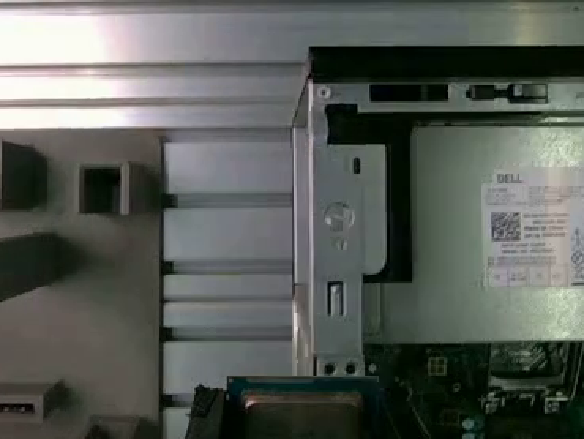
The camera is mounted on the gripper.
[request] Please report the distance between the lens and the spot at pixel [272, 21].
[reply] I'd estimate 14.8 inches.
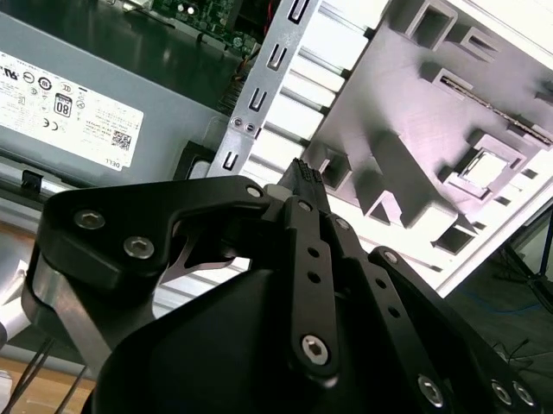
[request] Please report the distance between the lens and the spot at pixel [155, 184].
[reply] I'd estimate 3.8 inches.
